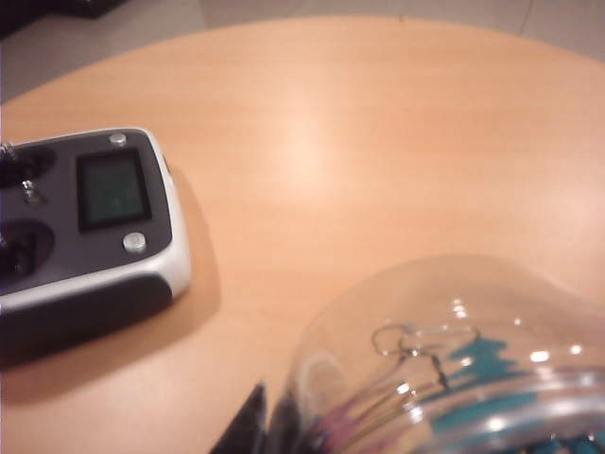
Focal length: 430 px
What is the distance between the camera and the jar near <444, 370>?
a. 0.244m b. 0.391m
a
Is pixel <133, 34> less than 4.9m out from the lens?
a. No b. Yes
b
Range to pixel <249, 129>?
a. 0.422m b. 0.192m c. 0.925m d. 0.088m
a
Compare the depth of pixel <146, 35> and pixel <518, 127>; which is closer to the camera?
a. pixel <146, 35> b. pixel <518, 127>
b
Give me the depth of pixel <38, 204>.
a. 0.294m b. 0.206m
a
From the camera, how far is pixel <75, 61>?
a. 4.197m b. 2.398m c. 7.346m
b
